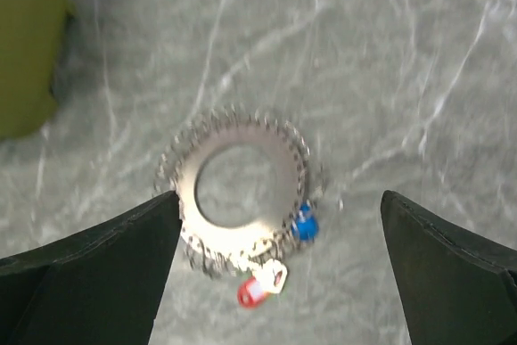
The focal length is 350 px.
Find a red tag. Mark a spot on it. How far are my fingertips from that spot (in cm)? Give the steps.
Where the fingertips would meet: at (279, 199), depth ≈ 14.9 cm
Red tag: at (252, 295), depth ≈ 30.6 cm
Ahead = object depth - fingertip depth = 30.6 - 14.9 = 15.7 cm
Right of the fingertips ≈ -2.9 cm
Down from the fingertips ≈ 10.4 cm
Distance = √(ahead² + right² + down²) = √(15.7² + (-2.9)² + 10.4²) = 19.1 cm
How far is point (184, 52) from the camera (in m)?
0.414
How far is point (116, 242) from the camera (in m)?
0.096
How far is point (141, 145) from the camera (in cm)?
38.4
